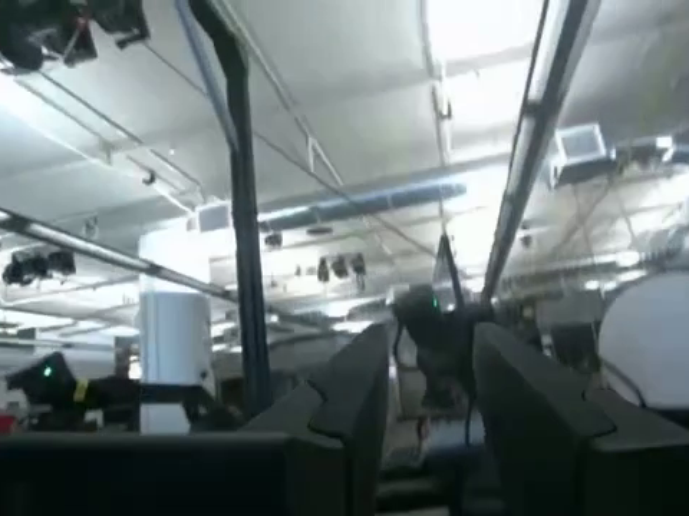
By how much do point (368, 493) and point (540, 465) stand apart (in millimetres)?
27

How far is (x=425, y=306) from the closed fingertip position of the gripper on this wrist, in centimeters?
52.3

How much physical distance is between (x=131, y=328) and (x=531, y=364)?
18.613 feet

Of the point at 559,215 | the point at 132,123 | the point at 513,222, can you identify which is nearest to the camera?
the point at 132,123

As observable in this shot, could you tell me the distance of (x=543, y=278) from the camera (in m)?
4.495

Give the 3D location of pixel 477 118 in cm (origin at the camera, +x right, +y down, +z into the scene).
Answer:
(100.2, -105.3, 342.3)

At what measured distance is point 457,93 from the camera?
3184 mm

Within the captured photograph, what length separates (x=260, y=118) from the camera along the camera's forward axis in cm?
325.0

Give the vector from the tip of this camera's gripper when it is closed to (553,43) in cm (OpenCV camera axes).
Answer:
(118.7, -126.2, 247.3)

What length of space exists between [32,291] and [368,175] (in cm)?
371.4

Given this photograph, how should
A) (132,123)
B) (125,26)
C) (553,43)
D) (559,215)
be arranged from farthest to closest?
(559,215)
(132,123)
(553,43)
(125,26)

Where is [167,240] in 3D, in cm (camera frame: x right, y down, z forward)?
(-160.8, -16.3, 441.9)

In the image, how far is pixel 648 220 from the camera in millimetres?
4356

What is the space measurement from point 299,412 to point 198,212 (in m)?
4.245

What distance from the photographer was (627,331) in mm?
581

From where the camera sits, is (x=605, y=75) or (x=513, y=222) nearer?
(x=605, y=75)

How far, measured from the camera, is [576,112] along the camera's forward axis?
3.329 m

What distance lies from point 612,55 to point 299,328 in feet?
11.762

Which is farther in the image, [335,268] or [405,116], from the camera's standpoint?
[335,268]

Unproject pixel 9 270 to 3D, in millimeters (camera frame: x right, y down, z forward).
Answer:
(-2988, 110, 4435)

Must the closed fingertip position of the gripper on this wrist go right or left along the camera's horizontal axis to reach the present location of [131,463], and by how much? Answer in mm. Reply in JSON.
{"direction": "left", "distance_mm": 37}

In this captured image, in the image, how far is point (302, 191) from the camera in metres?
4.034

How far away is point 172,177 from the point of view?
3678 millimetres

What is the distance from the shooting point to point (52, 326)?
5150 millimetres

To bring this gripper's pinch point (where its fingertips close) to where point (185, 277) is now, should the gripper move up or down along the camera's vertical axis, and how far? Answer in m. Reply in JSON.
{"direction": "down", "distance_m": 0.158}

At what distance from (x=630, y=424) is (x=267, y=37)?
9.662 feet

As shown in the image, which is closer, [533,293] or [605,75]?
[605,75]
